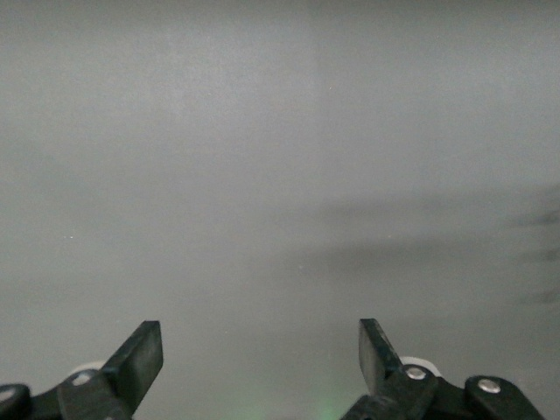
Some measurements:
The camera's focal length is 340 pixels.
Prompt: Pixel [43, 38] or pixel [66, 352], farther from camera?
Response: Pixel [66, 352] is deeper.

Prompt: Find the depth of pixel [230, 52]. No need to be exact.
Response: Approximately 501 mm.

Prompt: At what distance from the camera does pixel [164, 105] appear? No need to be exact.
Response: Estimated at 520 mm.

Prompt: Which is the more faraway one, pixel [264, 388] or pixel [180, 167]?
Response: Pixel [264, 388].

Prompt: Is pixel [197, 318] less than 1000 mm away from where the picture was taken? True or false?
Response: true

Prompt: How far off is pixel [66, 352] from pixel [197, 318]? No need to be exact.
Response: About 260 mm.

